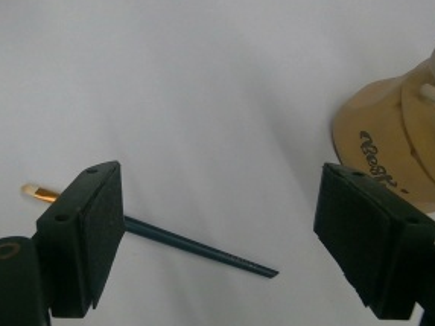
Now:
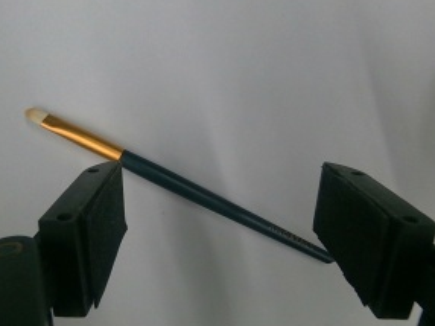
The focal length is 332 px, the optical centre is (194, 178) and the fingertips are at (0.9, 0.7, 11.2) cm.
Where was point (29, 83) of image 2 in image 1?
[23, 165]
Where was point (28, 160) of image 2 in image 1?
[23, 225]
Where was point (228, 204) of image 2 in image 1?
[193, 243]
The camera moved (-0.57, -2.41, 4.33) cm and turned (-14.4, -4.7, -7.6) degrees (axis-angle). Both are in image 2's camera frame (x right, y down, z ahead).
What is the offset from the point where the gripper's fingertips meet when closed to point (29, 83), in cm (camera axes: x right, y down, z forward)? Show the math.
Match in image 1: (23, 165)
Lens distortion: small
Without the rotation = (23, 165) rotated by (14.4, 4.7, 7.6) degrees = (57, 60)
Parallax in x = 57 - 29 = 28 px
Pixels from centre = 57 - 194 = -137 px
Depth = (focal length * move right - pixels from centre * move ahead) / parallax = (332 * (-0.57) - (-137) * 4.33) / 28 = (-189.24 - (-593.21)) / 28 = 403.97 / 28 = 14.4 cm
Right of the camera = (x - centre x) * depth / focal length = (29 - 194) * 14.4 / 332 = -7.2 cm
Down from the camera = (y - centre y) * depth / focal length = (83 - 178) * 14.4 / 332 = -4.1 cm
Offset = (right, down, depth) - fingertips = (-7.2, -4.1, 14.4) - (0.9, 0.7, 11.2) = (-8.1, -4.8, 3.2) cm
If I closed now, would that point be between the fingertips? no
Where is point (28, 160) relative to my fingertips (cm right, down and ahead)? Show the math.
Match in image 1: (23, 225)
Lens distortion: small
Without the rotation = (23, 225) rotated by (14.4, 4.7, 7.6) degrees = (56, 121)
Parallax in y = 121 - 160 = -39 px
Pixels from centre = 121 - 178 = -57 px
Depth = (focal length * move down - pixels from centre * move ahead) / parallax = (332 * (-2.41) - (-57) * 4.33) / (-39) = (-800.12 - (-246.81)) / (-39) = -553.31 / (-39) = 14.2 cm
Right of the camera = (x - centre x) * depth / focal length = (28 - 194) * 14.2 / 332 = -7.1 cm
Down from the camera = (y - centre y) * depth / focal length = (160 - 178) * 14.2 / 332 = -0.8 cm
Offset = (right, down, depth) - fingertips = (-7.1, -0.8, 14.2) - (0.9, 0.7, 11.2) = (-8.0, -1.5, 3.0) cm
If I closed now, would that point be between the fingertips? no
